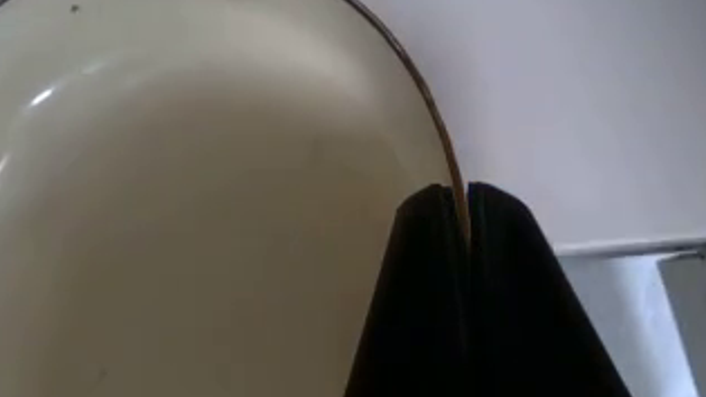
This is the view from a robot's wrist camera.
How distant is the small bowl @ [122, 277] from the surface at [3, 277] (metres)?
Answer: 0.028 m.
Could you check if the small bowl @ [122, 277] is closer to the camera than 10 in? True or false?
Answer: True.
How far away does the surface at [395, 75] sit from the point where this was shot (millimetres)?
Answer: 134 mm.
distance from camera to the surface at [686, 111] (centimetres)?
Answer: 20.7 cm.
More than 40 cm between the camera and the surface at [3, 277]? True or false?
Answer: False.
